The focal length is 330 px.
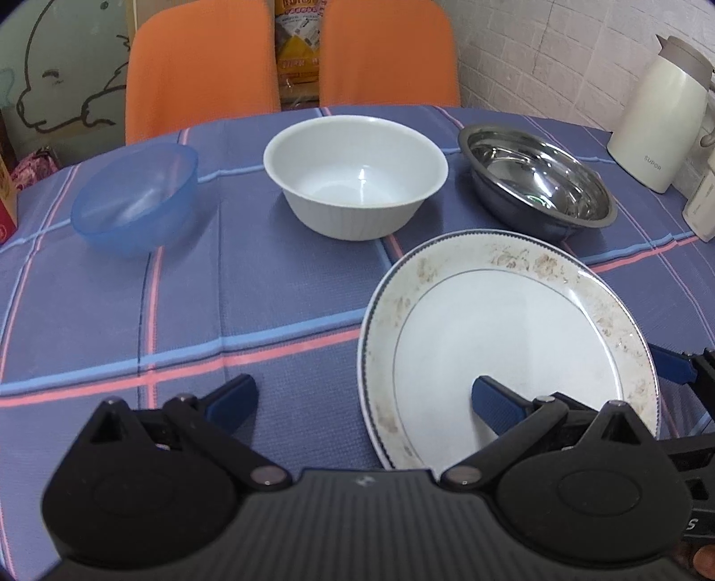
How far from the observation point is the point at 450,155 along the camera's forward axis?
0.965 feet

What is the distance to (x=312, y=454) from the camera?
0.441 feet

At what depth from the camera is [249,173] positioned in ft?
0.809

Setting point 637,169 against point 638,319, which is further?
point 637,169

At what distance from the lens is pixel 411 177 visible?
0.725ft

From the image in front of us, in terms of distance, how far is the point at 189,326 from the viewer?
16.3 cm

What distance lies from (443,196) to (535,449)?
0.217m

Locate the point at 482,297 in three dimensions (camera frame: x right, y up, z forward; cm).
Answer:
(6.5, 0.0, 18.6)

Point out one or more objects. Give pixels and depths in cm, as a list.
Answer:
- patterned plate (505,339): 17.7 cm
- white bowl (355,174): 24.1 cm
- steel bowl (539,183): 25.7 cm
- blue checked tablecloth (187,313): 16.8 cm
- blue plastic bowl (133,196): 21.3 cm

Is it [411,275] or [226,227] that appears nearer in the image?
[411,275]

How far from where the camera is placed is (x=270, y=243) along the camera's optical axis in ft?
0.670

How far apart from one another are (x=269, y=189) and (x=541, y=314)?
210 mm

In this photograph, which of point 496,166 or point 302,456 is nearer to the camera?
point 302,456

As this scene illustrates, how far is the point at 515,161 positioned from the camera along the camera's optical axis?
0.258 m

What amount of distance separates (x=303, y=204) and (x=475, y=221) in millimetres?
132

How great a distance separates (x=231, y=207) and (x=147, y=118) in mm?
607

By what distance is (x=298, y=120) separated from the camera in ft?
1.016

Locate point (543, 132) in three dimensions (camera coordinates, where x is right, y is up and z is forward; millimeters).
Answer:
(245, 232, 384)
